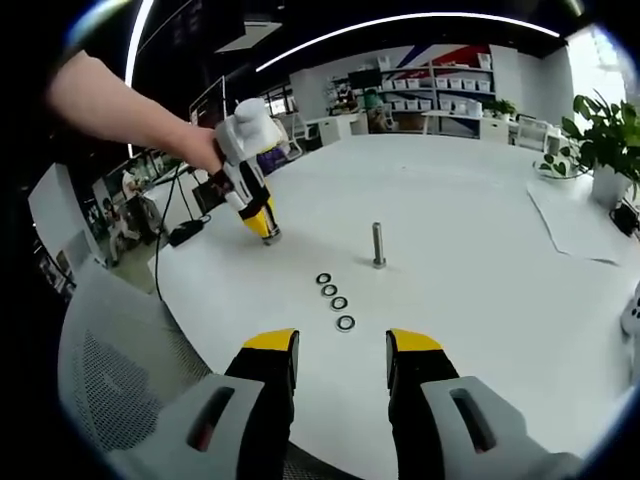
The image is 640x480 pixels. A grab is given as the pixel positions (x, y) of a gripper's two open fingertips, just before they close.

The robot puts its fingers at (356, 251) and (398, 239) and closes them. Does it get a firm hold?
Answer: Yes

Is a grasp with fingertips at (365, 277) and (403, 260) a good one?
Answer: No

